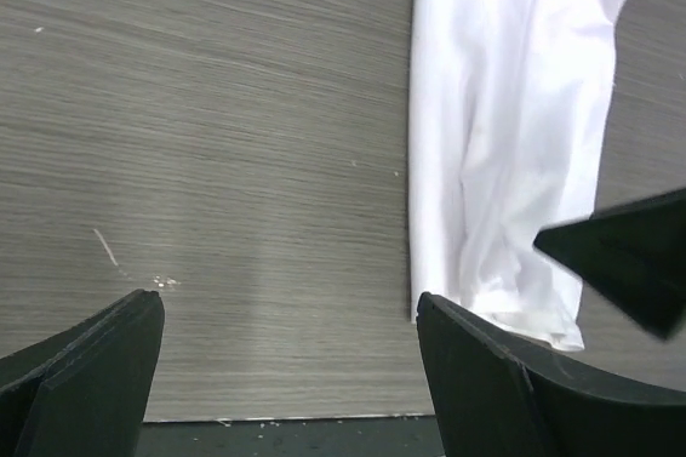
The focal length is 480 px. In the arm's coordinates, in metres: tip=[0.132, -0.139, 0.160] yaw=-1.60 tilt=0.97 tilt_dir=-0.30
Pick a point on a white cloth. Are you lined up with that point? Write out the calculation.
White cloth: at (514, 49)
Spot straight below the gripper: (199, 291)
Error right in the picture ≈ 0.245 m
Error up in the picture ≈ 0.191 m
Picture right, in the arm's axes = (cos(yaw), sin(yaw)) = (cos(-1.60), sin(-1.60)) = (-0.029, -1.000)
Picture up, in the arm's axes = (-sin(yaw), cos(yaw)) = (1.000, -0.029)
Move = error right × picture right + error up × picture up = 0.245 × (-0.029, -1.000) + 0.191 × (1.000, -0.029) = (0.184, -0.251) m
New position = tip + move = (0.132, -0.139) + (0.184, -0.251) = (0.316, -0.390) m
Length of the move = √(0.184² + (-0.251)²) = 0.311 m
Lined up (within 0.02 m)? 0.311 ≥ 0.02, so no
